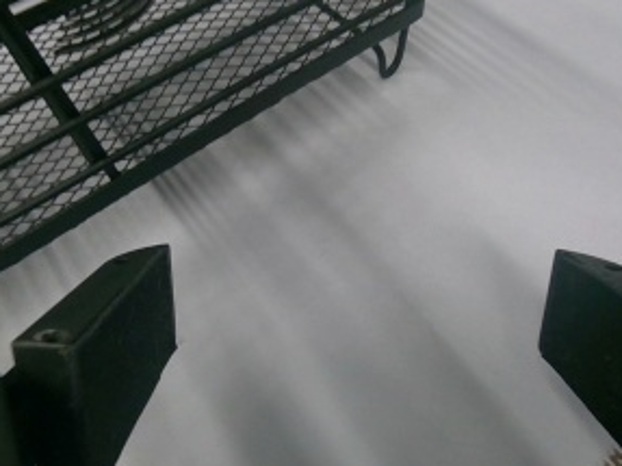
excess range of the surface at (384, 46) relative to the surface at (213, 343) - 4.8 cm
excess range of the surface at (575, 165) relative to the surface at (393, 399) - 2.8 cm
excess range of the surface at (399, 222) relative to the surface at (350, 421) - 2.5 cm
depth at the surface at (287, 395) - 11.9 cm
3D distance between the surface at (575, 165) and the surface at (399, 222) - 5.8 cm
